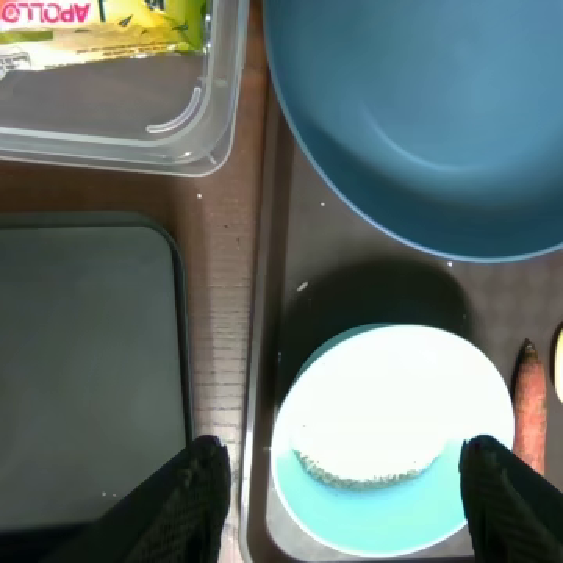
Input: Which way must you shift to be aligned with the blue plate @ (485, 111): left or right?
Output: right
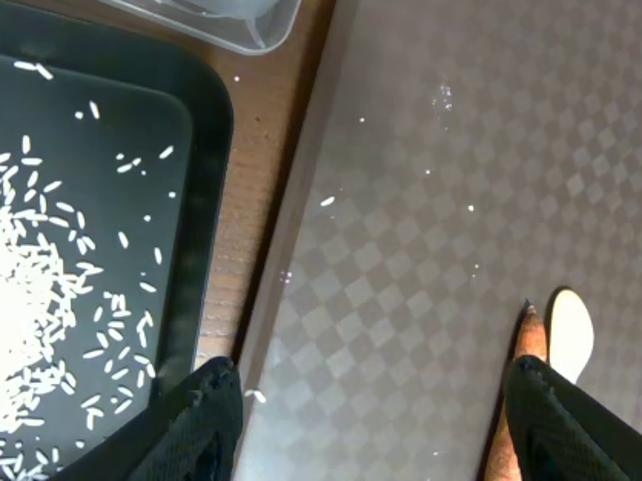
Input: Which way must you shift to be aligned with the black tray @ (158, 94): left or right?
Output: left
